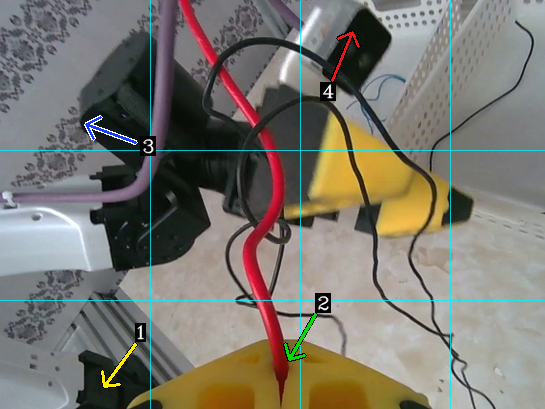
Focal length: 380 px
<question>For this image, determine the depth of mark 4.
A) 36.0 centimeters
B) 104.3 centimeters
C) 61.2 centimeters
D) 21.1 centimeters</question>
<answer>D) 21.1 centimeters</answer>
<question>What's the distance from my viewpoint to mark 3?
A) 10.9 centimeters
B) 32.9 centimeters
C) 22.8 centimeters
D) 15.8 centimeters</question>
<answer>C) 22.8 centimeters</answer>
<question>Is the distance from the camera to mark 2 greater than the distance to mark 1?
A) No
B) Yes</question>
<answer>A) No</answer>
